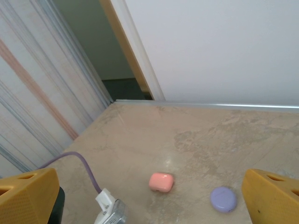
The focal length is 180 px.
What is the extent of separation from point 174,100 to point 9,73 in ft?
2.146

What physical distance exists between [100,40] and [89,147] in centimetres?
269.5

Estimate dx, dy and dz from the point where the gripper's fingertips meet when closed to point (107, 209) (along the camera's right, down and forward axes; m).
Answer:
(-0.065, 0.122, 0.196)

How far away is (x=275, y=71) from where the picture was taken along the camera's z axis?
53.1 cm

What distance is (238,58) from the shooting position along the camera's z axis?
22.14 inches

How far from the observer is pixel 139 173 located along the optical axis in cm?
51.6

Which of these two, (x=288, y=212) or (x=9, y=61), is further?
(x=9, y=61)

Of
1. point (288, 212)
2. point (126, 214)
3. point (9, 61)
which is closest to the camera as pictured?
point (288, 212)

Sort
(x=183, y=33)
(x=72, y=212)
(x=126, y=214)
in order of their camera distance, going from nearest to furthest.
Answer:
(x=126, y=214)
(x=72, y=212)
(x=183, y=33)

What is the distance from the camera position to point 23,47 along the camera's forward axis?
2.264 feet

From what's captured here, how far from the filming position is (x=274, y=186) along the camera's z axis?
72 millimetres

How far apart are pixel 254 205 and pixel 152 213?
382 millimetres

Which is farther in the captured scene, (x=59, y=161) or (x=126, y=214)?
(x=59, y=161)

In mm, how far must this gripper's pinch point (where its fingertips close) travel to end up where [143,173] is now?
442

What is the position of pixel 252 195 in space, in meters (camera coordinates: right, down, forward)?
(0.049, 0.040, 0.086)

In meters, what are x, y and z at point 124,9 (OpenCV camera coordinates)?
(-0.085, -0.370, 0.665)

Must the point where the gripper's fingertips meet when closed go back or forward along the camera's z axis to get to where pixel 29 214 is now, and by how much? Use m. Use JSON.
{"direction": "back", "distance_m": 0.019}

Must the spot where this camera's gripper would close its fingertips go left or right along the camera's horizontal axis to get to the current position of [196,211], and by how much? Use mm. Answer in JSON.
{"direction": "right", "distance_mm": 100}

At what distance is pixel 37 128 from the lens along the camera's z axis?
0.745 metres

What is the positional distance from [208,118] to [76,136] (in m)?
0.617

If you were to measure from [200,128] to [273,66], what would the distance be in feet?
0.897

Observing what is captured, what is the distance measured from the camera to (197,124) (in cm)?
58.4

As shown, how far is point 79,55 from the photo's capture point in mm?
837

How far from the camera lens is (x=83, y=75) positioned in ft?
2.888

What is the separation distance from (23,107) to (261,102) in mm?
869

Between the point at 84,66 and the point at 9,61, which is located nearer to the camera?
the point at 9,61

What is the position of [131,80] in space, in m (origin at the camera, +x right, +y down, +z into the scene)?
(-0.286, -0.523, 3.125)
